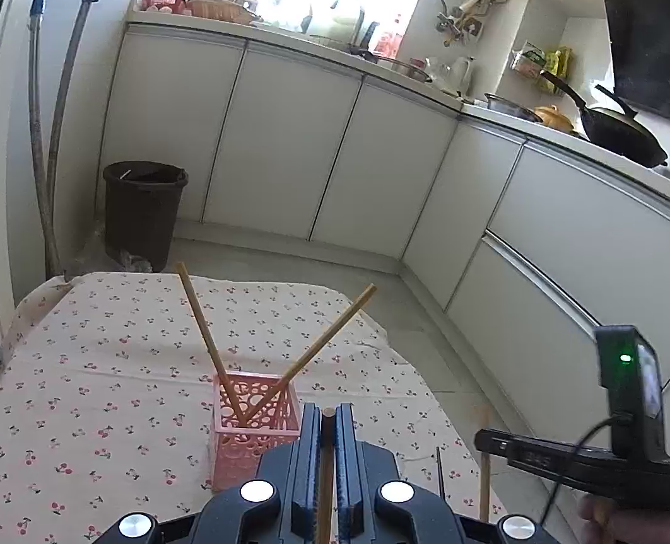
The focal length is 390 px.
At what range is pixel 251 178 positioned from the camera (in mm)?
1277

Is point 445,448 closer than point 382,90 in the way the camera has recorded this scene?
Yes

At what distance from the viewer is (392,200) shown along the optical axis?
1453 millimetres

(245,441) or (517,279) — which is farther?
(517,279)

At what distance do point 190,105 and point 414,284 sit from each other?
3.452 feet

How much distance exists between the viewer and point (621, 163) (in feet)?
2.264

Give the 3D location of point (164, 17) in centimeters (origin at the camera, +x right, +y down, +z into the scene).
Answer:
(-50.9, -80.1, 92.3)

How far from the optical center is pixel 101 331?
456 mm

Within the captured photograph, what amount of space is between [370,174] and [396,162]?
10.9cm

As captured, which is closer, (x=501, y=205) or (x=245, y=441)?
(x=245, y=441)

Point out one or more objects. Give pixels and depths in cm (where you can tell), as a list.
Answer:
- wooden chopstick (325, 514)
- pink perforated holder (256, 427)
- dark bin (142, 211): 95.3 cm
- cherry-print tablecloth (96, 413): 34.5 cm

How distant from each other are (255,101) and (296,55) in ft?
0.669

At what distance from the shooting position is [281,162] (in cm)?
127.7

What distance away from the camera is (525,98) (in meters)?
1.555

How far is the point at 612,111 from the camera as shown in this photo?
891 mm

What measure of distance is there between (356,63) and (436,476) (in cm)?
120.2

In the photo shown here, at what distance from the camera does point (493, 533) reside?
0.062m

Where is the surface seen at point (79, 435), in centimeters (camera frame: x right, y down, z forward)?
(-26.5, 16.0, 31.2)
